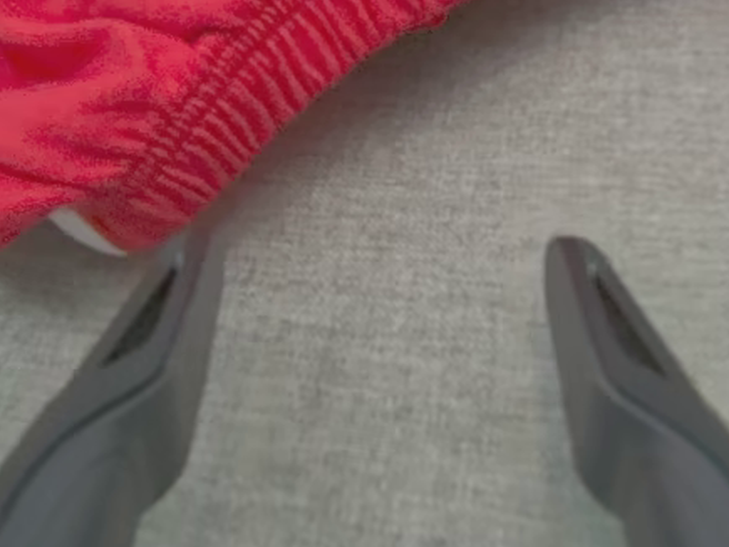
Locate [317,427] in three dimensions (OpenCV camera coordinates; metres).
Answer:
(-0.006, 0.020, 0.111)

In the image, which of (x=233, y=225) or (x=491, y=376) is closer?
(x=491, y=376)

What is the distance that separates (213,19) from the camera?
0.356 ft

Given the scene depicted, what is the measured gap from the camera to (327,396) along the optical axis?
0.373ft

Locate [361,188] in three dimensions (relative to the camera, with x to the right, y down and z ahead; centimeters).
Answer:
(-0.1, -1.4, 13.4)

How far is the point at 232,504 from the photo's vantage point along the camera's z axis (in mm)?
108

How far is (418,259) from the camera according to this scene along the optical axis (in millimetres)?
124

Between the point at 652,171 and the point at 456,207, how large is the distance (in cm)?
3.1

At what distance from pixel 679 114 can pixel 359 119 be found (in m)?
0.054

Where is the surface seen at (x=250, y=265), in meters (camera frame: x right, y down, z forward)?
(-0.018, -0.001, 0.128)

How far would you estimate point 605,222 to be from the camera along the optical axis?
0.122 m

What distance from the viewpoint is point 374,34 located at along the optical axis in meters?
0.120

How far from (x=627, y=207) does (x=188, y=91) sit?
0.067 meters

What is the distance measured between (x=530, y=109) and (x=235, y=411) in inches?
2.76

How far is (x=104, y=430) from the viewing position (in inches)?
3.12

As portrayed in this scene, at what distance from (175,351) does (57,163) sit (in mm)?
35

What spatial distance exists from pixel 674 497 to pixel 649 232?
0.057 m

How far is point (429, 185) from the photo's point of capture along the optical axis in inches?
5.20

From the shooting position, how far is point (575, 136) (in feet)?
0.438
